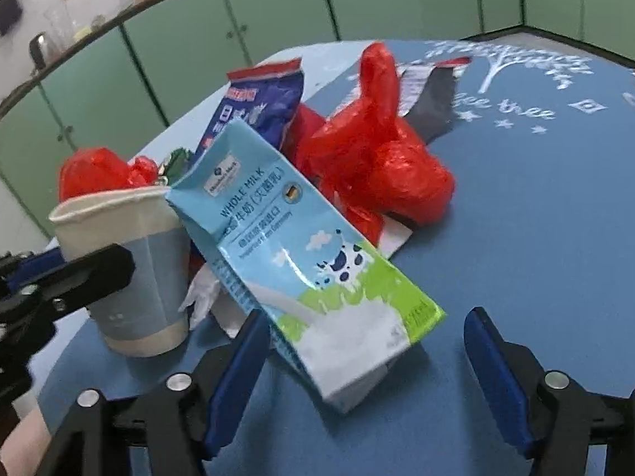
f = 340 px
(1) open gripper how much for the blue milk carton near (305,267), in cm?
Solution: ~4.4 cm
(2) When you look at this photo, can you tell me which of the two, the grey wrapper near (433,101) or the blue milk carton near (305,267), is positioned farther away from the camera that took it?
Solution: the grey wrapper
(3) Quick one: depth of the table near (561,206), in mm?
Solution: ~169 mm
